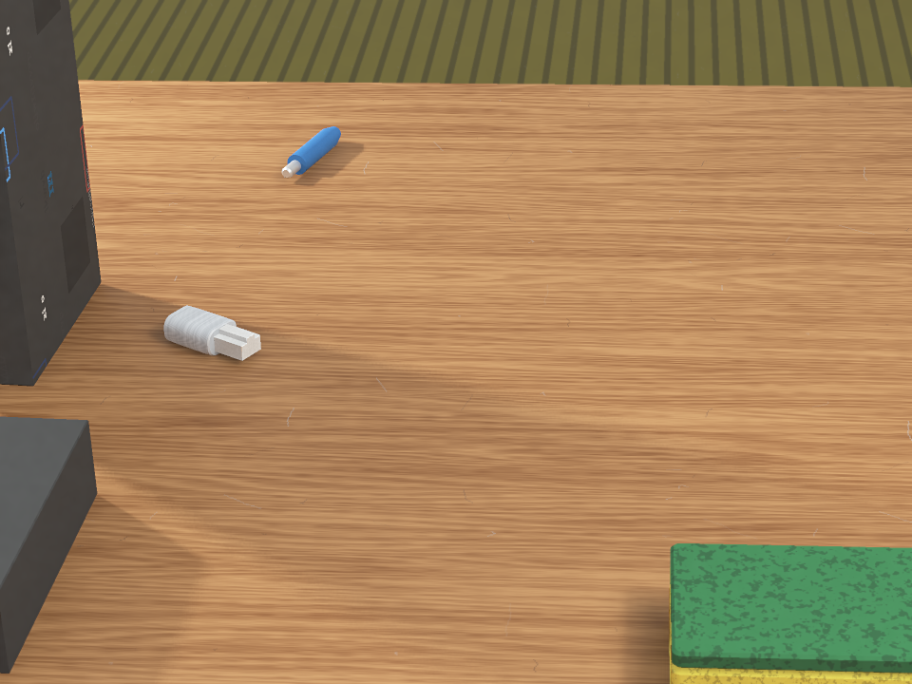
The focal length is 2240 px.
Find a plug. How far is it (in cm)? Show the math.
Position in the image: (210, 333)
Endpoints: (206, 354), (219, 315)
Size in the image = sqrt((219 - 206)^2 + (354 - 315)^2) = 41 px
Actual size ≈ 1.8 cm
Distance = focal length * actual size / size in the image = 2240 * 1.8 / 41 = 98.3 cm
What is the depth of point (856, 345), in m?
0.900
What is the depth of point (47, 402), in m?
0.877
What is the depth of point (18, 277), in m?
0.865
